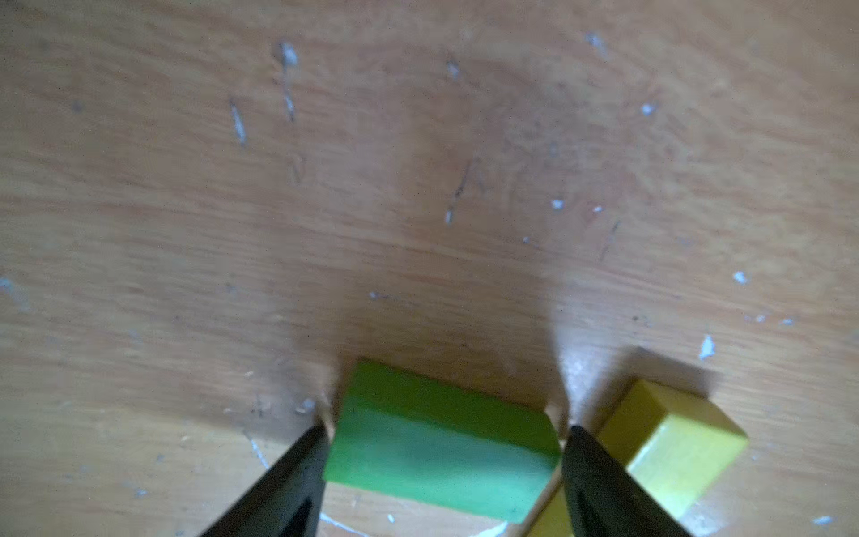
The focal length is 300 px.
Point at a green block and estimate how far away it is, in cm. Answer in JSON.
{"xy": [431, 442], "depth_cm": 7.7}
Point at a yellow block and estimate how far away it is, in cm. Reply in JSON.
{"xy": [669, 435], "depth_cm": 8.1}
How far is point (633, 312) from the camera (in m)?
0.08
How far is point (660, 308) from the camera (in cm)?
8.1
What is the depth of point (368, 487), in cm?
8.2
